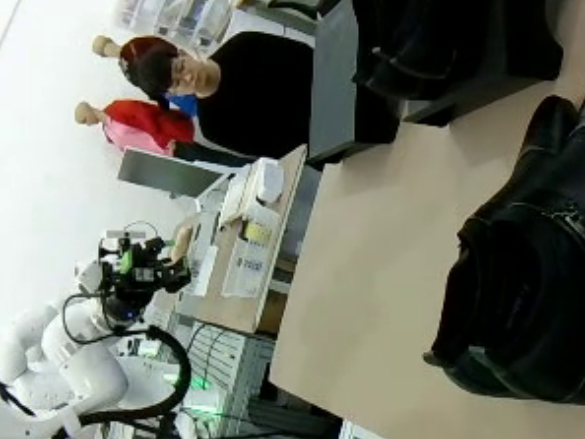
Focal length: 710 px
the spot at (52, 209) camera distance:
511 cm
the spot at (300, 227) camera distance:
216 cm
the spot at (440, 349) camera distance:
53 cm
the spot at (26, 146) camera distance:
511 cm
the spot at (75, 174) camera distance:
523 cm
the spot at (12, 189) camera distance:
502 cm
